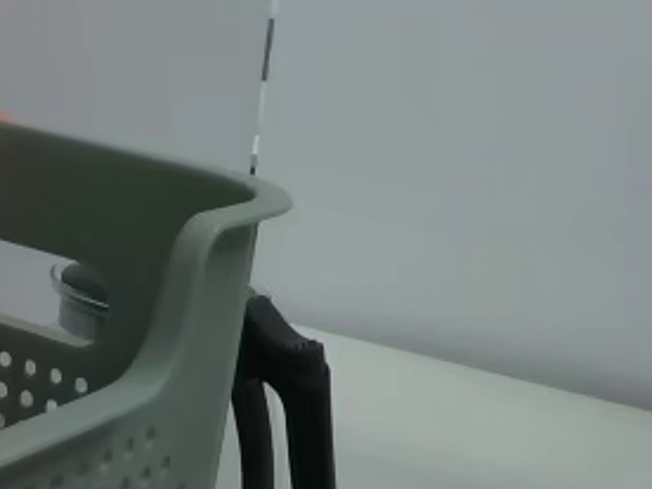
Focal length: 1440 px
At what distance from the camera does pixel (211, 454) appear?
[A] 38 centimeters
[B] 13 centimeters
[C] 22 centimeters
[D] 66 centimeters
A
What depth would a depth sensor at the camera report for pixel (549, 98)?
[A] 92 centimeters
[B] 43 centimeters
A
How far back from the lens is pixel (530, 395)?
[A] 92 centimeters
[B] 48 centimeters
A
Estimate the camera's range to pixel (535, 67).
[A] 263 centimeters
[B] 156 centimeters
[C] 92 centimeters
C
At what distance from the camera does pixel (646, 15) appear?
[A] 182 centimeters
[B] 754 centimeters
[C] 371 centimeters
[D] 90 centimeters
D
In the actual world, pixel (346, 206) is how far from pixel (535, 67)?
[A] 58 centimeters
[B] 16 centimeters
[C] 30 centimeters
B
